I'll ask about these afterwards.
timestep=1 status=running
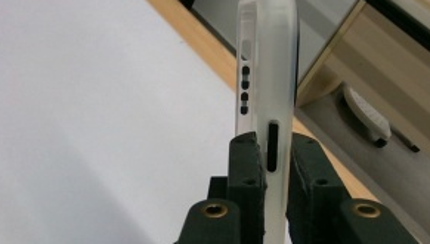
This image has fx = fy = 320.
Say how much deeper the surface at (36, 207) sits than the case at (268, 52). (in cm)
14.7 cm
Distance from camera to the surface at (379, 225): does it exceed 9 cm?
No
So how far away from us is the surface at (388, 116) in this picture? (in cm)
126.4 cm
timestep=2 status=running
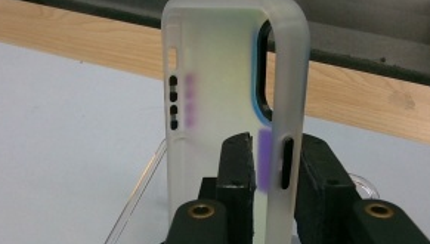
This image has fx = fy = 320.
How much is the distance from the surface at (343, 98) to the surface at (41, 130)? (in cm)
25.7 cm
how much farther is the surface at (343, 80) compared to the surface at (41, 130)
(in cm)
5.6 cm
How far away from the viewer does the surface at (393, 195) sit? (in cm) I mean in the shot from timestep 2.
20.6 cm
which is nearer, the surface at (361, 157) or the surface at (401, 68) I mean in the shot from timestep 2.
The surface at (361, 157)
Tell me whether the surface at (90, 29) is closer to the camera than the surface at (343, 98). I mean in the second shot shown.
No
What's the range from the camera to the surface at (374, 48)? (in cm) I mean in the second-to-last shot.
123.7 cm
